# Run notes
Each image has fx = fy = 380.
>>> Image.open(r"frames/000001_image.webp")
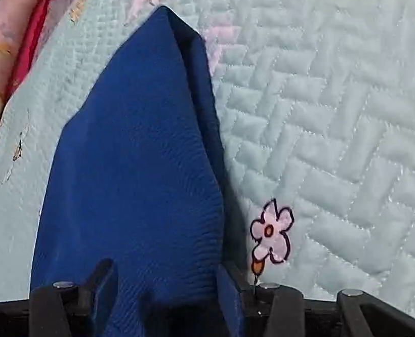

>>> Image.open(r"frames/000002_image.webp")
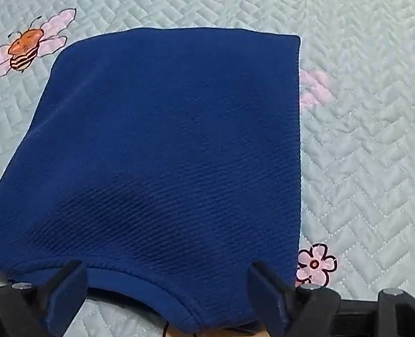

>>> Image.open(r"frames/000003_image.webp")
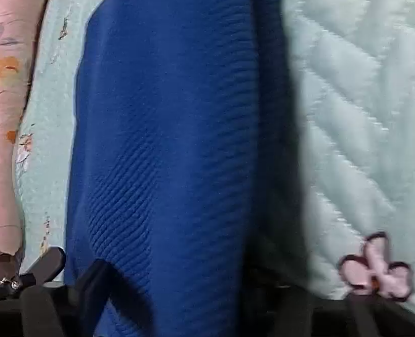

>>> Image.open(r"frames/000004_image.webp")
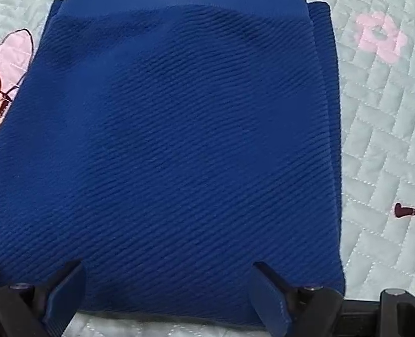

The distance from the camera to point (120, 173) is 8.1 in.
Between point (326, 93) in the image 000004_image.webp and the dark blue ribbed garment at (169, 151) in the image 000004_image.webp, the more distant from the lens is point (326, 93) in the image 000004_image.webp.
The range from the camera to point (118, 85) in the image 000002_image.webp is 11.7 in.
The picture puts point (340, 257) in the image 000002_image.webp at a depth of 10.1 in.
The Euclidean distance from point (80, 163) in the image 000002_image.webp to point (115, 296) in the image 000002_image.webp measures 3.9 in.
